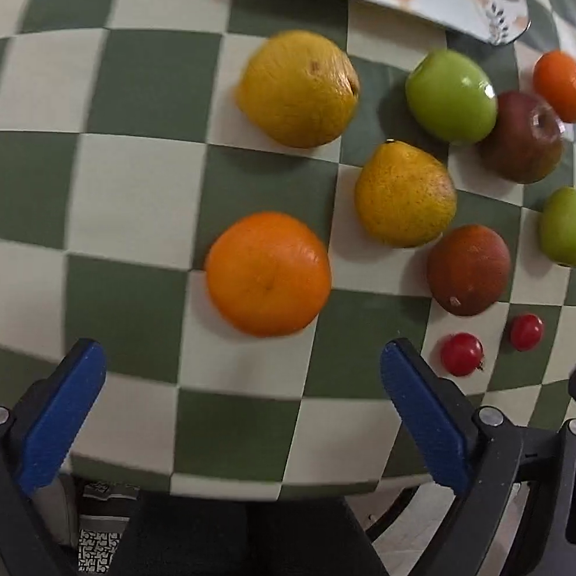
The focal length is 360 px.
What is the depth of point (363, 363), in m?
0.209
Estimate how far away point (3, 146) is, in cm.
19.8
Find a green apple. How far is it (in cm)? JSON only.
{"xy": [450, 96], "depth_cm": 15.6}
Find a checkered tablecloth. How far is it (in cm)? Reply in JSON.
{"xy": [34, 192], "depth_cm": 20.0}
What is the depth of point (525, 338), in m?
0.195
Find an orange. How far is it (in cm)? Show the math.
Pixel: (267, 273)
Opposite edges: (224, 231), (313, 320)
Size in pixels = √((313 - 224)² + (320 - 231)²) = 126 px
True size ≈ 6.4 cm
Distance = focal length × true size / size in pixels = 360 × 6.4 / 126 = 18.3 cm
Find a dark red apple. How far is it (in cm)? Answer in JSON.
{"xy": [523, 137], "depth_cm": 15.6}
